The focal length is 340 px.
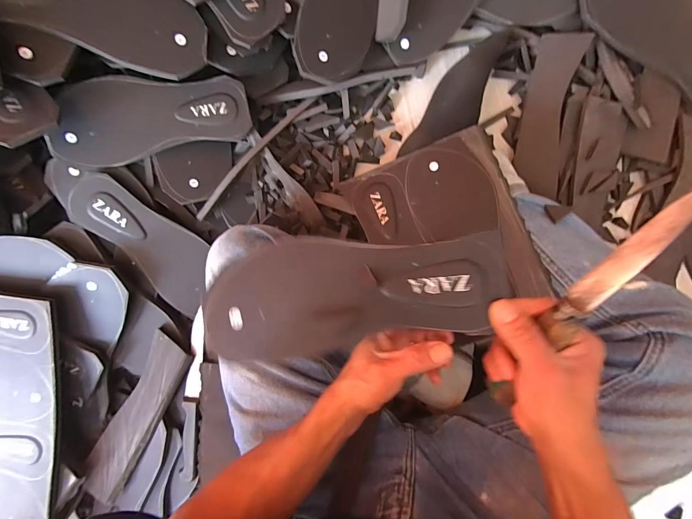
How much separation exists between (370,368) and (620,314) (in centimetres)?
28.8

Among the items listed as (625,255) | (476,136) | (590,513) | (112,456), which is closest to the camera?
(625,255)

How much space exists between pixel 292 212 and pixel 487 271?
1.028ft

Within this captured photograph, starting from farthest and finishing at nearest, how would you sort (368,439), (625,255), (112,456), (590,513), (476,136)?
(112,456), (476,136), (368,439), (590,513), (625,255)

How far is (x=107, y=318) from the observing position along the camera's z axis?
464 mm

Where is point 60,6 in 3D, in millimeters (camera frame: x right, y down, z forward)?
(-317, -282, 376)

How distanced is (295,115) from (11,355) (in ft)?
1.601

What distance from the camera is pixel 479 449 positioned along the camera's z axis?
1.234 feet

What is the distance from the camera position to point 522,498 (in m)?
0.352

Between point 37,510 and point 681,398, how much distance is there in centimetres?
77.7

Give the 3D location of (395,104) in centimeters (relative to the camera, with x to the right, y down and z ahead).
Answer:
(7.8, -24.1, 52.4)

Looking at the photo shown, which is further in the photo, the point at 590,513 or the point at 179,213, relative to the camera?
the point at 179,213

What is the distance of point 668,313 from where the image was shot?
1.134 ft

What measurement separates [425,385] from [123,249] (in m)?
0.450

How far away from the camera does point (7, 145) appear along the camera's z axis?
37.2 centimetres

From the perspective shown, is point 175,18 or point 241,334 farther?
point 175,18

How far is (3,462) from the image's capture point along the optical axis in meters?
0.456

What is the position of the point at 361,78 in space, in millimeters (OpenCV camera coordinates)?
(21, -255, 476)

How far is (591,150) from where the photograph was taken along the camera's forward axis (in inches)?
17.94

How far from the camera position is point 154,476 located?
19.58 inches

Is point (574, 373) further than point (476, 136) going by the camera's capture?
No

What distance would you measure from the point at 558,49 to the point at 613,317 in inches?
14.24

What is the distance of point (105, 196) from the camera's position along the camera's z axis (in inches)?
17.56
